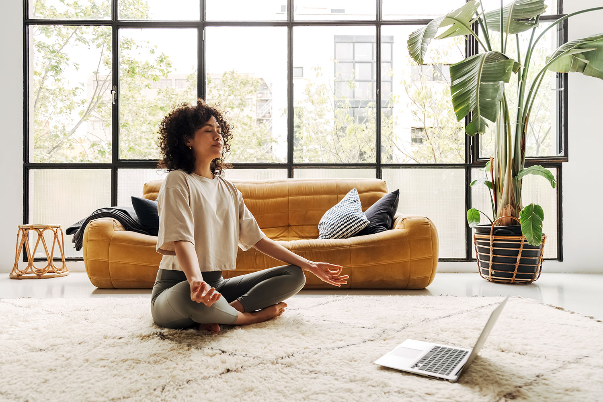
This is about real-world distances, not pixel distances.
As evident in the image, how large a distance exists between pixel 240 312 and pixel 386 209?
179cm

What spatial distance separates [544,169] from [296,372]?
272 centimetres

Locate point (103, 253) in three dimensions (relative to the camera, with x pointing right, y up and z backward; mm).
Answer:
(-1398, -371, -2930)

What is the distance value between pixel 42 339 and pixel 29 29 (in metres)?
3.71

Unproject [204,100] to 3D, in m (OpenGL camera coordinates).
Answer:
(-0.98, 1.02, -4.18)

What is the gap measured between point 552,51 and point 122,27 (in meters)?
4.23

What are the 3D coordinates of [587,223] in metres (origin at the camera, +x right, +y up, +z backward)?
(2.68, -0.21, -3.89)

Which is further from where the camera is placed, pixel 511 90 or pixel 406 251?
pixel 511 90

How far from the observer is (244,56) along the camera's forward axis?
4.22m

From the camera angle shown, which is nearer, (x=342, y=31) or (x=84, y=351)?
(x=84, y=351)

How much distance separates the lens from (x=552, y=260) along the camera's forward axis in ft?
13.0

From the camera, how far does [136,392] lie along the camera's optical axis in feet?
3.87

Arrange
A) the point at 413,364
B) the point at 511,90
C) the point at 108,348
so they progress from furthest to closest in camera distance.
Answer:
the point at 511,90, the point at 108,348, the point at 413,364

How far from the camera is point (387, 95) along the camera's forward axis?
4.16 metres

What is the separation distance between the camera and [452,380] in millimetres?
1225

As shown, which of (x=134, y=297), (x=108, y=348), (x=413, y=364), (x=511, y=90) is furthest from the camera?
(x=511, y=90)

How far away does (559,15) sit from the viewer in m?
3.95

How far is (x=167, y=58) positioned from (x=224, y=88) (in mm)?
646

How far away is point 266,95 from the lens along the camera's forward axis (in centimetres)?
420

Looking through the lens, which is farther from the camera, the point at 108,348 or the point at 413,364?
the point at 108,348

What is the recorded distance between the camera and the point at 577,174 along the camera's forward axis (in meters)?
3.90

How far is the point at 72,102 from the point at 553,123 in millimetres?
4687

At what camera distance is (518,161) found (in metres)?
3.29
